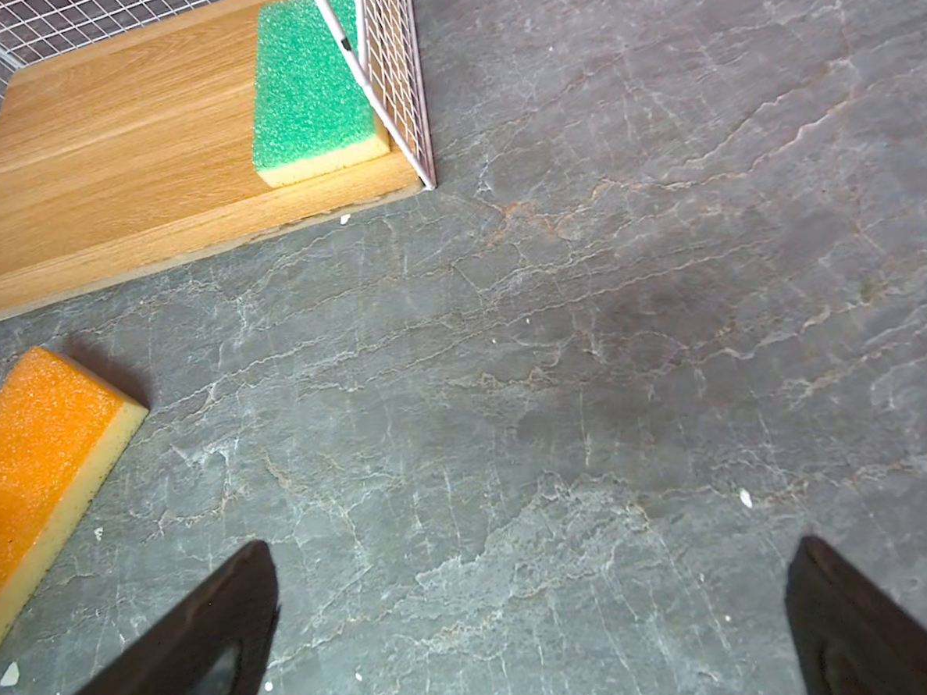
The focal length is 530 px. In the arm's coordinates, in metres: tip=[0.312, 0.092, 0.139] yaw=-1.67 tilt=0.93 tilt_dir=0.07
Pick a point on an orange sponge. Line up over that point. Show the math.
Orange sponge: pixel (2, 500)
Where the gripper would land: (591, 555)
Error right in the picture ~ -0.267 m
Error up in the picture ~ 0.022 m
Picture right, in the arm's axes = (cos(yaw), sin(yaw)) = (cos(-1.67), sin(-1.67)) = (-0.099, -0.995)
Picture up, in the arm's axes = (-sin(yaw), cos(yaw)) = (0.995, -0.099)
Move = error right * picture right + error up * picture up = -0.267 * (-0.099, -0.995) + 0.022 * (0.995, -0.099) = (0.048, 0.263) m
New position = tip + move = (0.312, 0.092) + (0.048, 0.263) = (0.360, 0.355) m
Length of the move = sqrt(0.048**2 + 0.263**2) = 0.267 m
Already lined up (within 0.02 m)? 0.267 >= 0.02, so no
